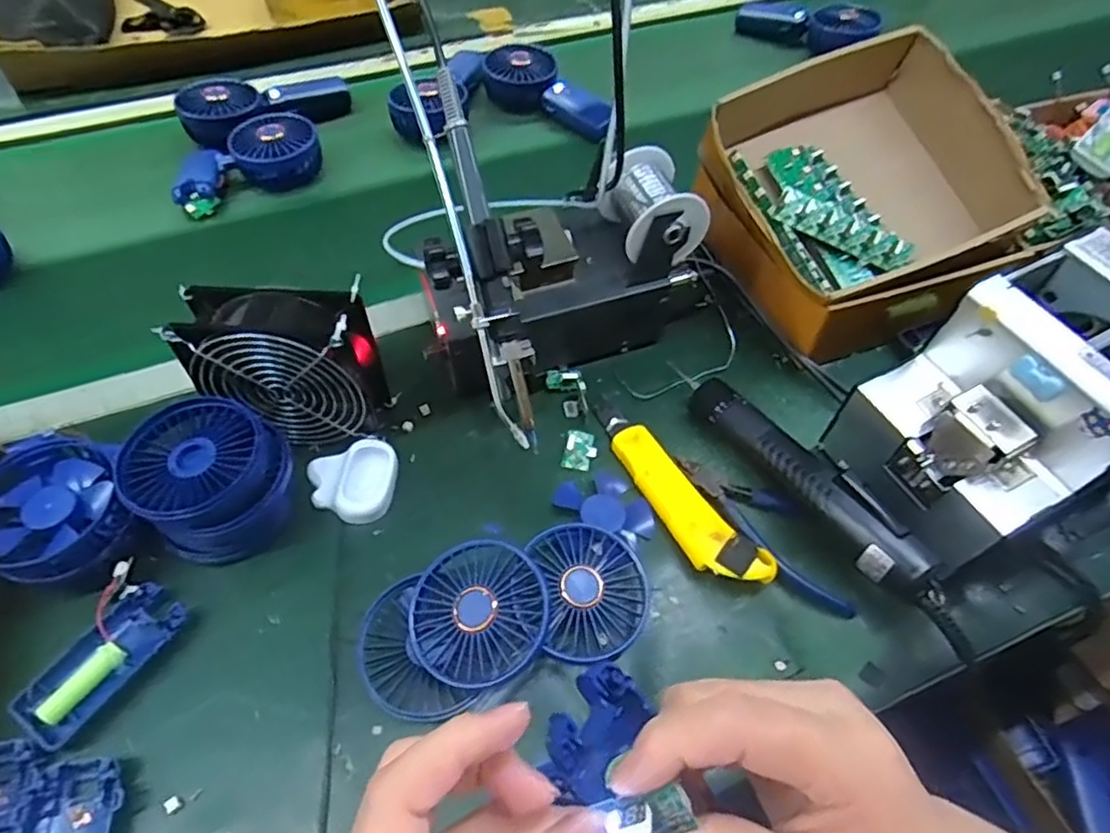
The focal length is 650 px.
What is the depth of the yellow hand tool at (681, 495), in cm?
46.1
